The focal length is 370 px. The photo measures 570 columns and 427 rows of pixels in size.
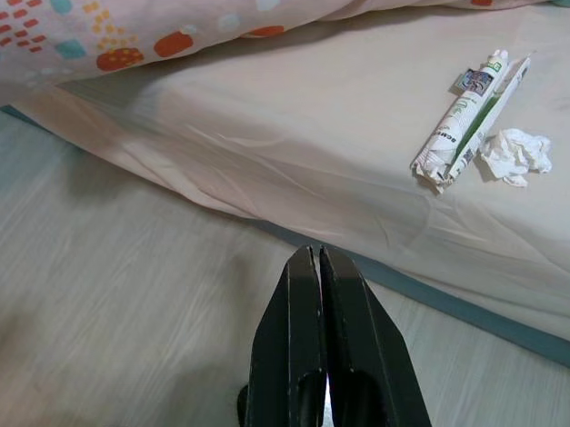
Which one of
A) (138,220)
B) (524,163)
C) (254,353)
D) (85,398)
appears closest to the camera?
(254,353)

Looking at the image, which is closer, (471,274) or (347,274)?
(347,274)

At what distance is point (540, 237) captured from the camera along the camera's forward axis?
272 mm

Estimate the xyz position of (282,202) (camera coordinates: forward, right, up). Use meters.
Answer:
(0.416, -0.002, 0.014)

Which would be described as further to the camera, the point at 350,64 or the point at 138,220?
the point at 138,220

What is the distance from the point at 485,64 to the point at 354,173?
14.1 cm

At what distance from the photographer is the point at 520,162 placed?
27.1 centimetres

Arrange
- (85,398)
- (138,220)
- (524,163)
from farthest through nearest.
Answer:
(138,220), (85,398), (524,163)

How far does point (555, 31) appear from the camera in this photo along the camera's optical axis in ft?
1.026

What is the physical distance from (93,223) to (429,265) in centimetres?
67.5

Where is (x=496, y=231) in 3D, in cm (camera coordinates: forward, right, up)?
(28.6, 16.8, -1.4)

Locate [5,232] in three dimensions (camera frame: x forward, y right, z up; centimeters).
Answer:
(76.9, -59.3, -4.0)

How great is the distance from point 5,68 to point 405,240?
1.188ft

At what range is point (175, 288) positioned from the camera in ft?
2.298

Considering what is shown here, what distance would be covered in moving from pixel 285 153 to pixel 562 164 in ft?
0.711

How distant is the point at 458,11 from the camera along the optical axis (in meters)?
0.334

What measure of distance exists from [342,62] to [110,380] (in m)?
0.658

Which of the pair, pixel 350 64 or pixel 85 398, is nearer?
pixel 350 64

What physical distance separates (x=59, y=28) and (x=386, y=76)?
25.4cm

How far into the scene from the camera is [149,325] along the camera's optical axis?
0.680 metres

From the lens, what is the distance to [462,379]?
636 millimetres

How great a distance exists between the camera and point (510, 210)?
0.269 m

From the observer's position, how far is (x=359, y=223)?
0.373m
